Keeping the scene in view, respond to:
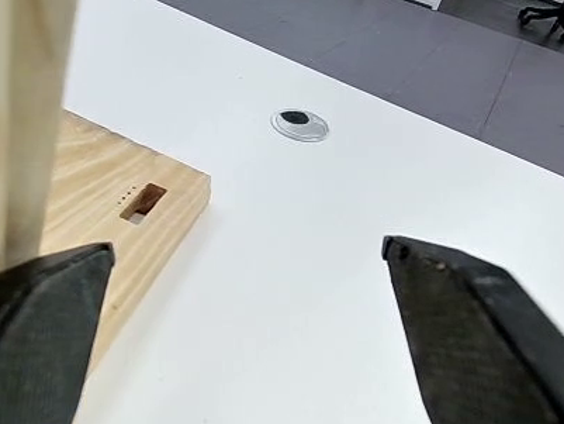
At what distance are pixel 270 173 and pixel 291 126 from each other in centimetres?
7.0

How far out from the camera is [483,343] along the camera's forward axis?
6.5 cm

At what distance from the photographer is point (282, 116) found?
0.374 metres

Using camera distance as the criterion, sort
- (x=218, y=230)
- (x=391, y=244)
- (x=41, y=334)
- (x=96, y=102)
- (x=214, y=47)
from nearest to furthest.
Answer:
(x=41, y=334) < (x=391, y=244) < (x=218, y=230) < (x=96, y=102) < (x=214, y=47)

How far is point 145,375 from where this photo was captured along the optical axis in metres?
0.191

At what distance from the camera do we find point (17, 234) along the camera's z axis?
0.075 meters

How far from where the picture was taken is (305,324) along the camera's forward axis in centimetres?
22.5

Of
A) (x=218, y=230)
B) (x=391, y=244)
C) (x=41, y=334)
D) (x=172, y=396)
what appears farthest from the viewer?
(x=218, y=230)

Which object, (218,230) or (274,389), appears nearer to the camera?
(274,389)

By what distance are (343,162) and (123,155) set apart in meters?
0.168

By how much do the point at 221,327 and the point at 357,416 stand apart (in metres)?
0.075

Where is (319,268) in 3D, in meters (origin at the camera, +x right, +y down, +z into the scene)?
(0.022, 0.034, 0.255)

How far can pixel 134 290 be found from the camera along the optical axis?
0.687ft

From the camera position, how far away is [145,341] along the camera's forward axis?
20.2cm

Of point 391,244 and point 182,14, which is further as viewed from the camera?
point 182,14

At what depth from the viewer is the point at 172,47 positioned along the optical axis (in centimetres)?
43.2

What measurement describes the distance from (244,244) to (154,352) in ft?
0.269

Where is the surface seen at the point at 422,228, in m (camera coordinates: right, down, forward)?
(0.096, 0.012, 0.300)

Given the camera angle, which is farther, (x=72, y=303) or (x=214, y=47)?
(x=214, y=47)

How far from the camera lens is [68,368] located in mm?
76

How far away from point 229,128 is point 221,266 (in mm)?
146

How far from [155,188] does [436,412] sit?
20.3 cm

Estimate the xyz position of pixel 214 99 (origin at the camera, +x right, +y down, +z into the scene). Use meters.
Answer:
(-0.061, -0.101, 0.378)
